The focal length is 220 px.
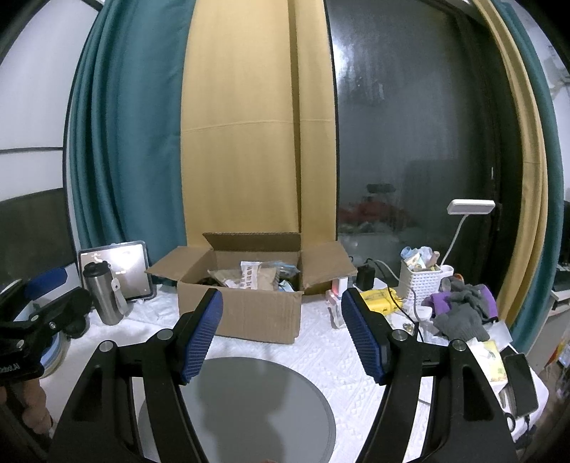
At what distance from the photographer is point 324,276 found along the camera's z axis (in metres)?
0.44

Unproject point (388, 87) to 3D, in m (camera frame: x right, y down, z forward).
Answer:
(0.366, -0.504, 0.568)

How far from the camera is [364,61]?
54.2 centimetres

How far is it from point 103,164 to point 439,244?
1287 mm

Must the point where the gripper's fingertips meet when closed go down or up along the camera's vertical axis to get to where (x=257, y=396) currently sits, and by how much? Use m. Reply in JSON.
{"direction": "down", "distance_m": 0.237}

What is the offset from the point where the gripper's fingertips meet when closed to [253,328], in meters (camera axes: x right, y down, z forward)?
(-0.060, 0.157, 0.290)

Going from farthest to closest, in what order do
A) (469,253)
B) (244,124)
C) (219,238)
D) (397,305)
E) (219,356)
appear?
(469,253)
(219,238)
(244,124)
(397,305)
(219,356)

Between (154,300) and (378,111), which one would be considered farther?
(378,111)

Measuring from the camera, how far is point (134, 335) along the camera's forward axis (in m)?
0.40

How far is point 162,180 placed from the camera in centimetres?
58.3

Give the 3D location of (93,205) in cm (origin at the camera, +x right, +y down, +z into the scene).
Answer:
(-61.2, -9.3, 51.4)

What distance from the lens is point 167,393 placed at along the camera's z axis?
0.148 feet

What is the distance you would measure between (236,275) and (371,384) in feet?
1.37

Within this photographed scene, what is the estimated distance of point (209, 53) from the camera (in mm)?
424

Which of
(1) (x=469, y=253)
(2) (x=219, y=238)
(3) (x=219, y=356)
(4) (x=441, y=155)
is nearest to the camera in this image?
(3) (x=219, y=356)

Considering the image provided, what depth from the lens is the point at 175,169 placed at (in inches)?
23.01

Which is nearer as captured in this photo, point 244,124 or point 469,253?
point 244,124

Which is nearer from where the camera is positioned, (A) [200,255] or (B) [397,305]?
(B) [397,305]

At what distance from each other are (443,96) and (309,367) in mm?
989

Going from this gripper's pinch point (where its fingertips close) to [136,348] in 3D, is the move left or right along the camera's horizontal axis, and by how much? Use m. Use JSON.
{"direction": "left", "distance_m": 0.058}

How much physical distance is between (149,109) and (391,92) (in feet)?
2.57

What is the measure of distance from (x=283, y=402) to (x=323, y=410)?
0.221 feet

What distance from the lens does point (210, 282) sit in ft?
1.69

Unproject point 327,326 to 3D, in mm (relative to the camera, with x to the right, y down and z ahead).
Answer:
(109, 223, 490)

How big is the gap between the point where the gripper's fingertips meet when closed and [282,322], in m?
0.32

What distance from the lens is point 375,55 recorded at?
529 mm

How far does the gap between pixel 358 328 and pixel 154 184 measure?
67.1 cm
